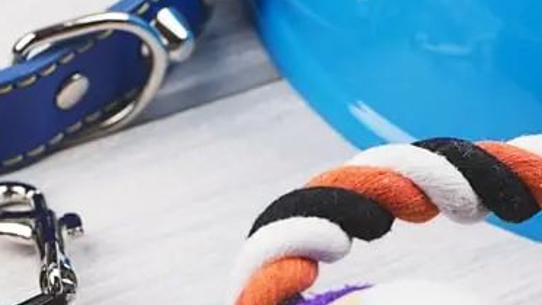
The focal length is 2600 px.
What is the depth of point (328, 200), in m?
0.44
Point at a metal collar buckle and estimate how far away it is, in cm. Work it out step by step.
Pixel: (101, 26)
Edges: (29, 31), (163, 76)
Apparent span = sqrt((163 - 29)^2 + (76 - 31)^2) = 141 px
Physical span ≈ 2.9 cm
Distance = focal length * physical span / apparent span = 2600 * 2.9 / 141 = 53.5 cm
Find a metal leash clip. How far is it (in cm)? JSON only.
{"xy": [54, 273], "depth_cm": 49.5}
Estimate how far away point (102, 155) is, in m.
0.54
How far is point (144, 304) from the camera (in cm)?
50.3
